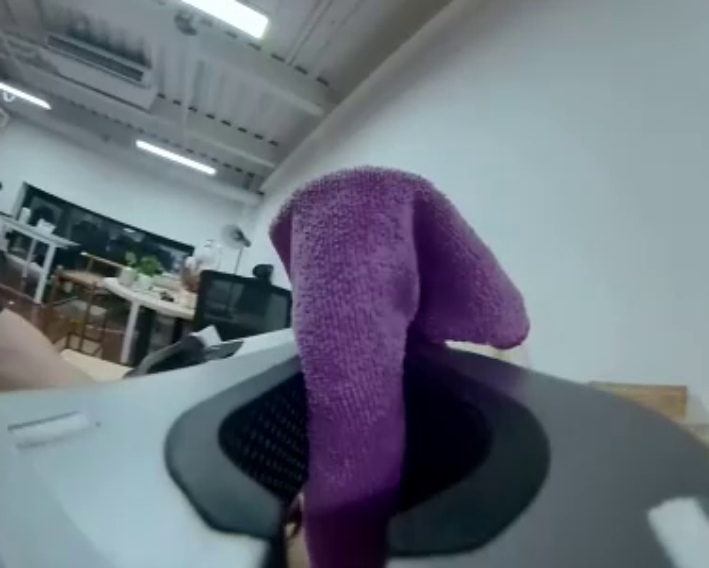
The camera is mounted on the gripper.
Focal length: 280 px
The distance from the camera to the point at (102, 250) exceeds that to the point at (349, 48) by 1.33 meters.
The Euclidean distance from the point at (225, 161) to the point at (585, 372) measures 4.49 meters.
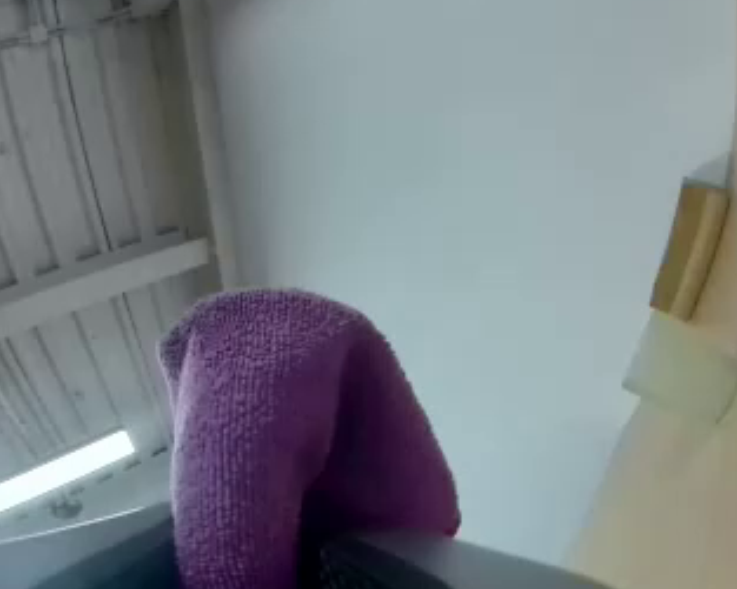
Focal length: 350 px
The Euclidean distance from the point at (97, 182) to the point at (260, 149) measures 0.88 meters.
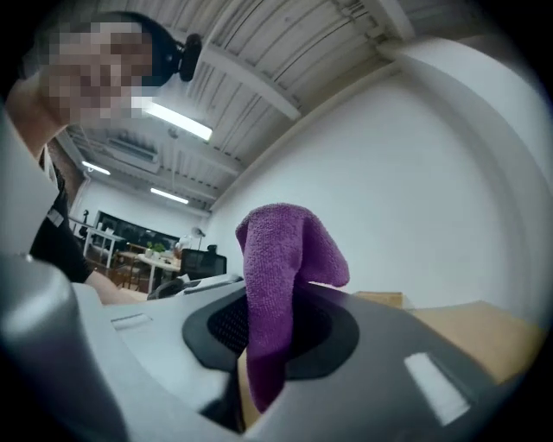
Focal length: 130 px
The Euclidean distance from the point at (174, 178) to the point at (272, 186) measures 3.03 meters.
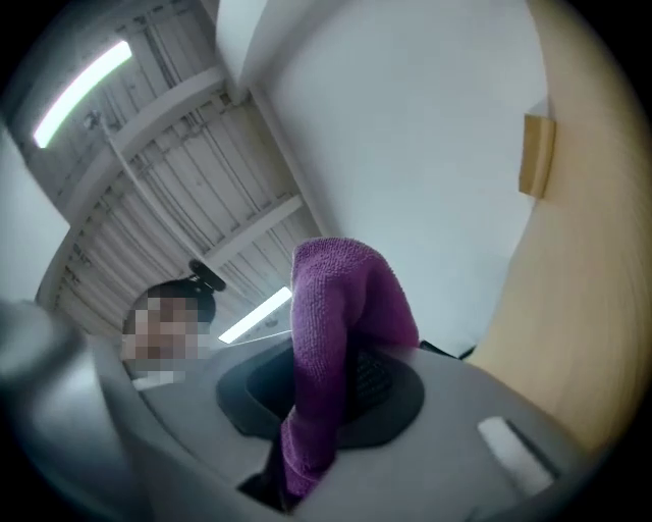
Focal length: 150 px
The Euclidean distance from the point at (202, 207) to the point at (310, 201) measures 1.22 meters.
